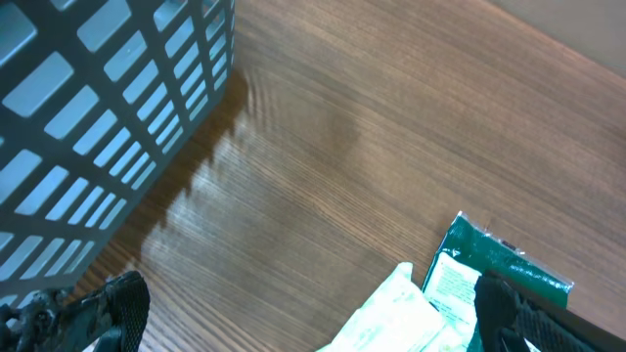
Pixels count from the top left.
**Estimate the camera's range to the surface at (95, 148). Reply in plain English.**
The camera is 178 mm from the surface at (95, 148).

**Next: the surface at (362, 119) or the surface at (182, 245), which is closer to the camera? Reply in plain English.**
The surface at (182, 245) is in front.

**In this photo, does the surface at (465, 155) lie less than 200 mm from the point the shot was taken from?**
Nope.

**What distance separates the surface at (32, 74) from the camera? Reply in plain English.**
I'd estimate 118 mm.

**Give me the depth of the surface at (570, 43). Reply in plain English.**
The depth is 423 mm.

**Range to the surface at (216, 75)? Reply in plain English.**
Somewhere near 275 mm.

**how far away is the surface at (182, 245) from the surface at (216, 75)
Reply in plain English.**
I get 156 mm.

